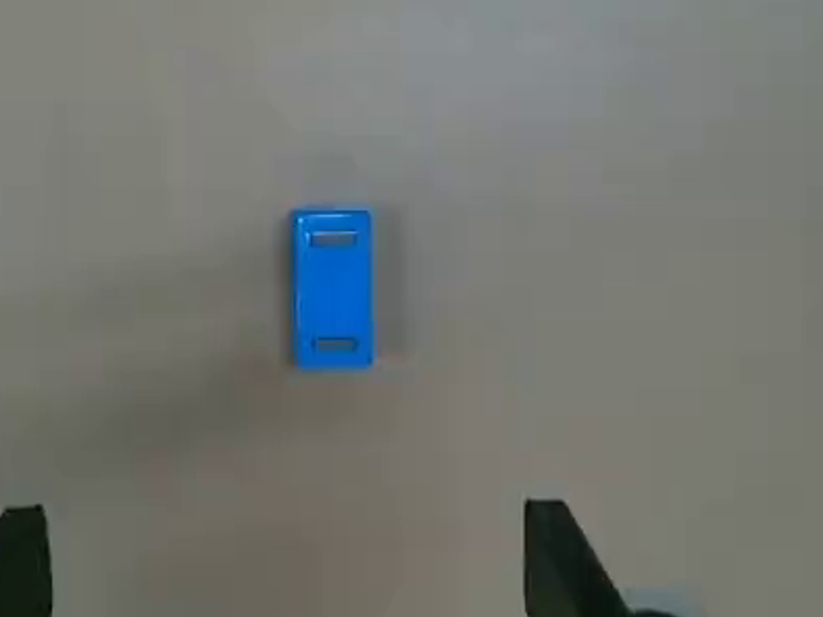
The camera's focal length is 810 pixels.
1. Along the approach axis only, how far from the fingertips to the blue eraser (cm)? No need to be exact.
39
